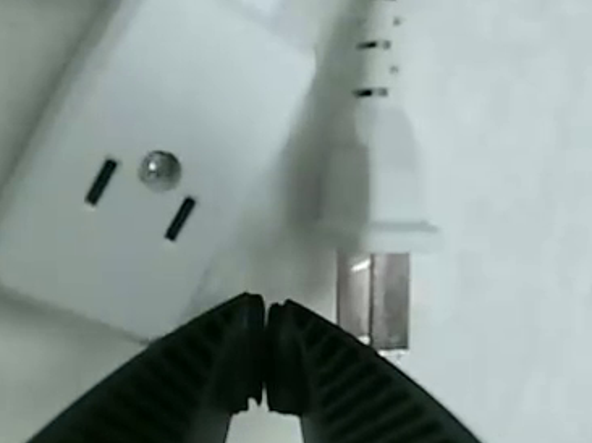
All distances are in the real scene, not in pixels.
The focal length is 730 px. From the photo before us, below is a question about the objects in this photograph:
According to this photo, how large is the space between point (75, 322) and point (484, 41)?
0.281 feet

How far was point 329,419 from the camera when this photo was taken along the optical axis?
3.83 inches

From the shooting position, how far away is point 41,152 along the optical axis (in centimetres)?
9.7

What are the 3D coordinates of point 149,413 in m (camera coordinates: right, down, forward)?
(-0.020, 0.026, 0.098)

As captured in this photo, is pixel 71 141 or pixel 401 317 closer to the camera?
pixel 71 141

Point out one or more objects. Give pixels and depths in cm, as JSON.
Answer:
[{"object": "white socket", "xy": [148, 164], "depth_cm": 10.3}, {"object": "loose plug", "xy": [382, 191], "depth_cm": 11.6}]

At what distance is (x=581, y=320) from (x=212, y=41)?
0.086 metres

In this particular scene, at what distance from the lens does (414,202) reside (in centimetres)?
11.8

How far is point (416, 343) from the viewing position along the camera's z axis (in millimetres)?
134

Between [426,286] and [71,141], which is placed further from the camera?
[426,286]

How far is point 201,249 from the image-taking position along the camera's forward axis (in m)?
0.109

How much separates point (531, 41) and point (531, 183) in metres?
0.025

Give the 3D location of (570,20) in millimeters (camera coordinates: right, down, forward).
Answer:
(47, -34, 125)

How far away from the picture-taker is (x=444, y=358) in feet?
0.444

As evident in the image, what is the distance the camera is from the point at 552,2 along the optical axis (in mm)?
124

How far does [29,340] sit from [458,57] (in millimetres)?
89

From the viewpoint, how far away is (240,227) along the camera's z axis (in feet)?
0.416
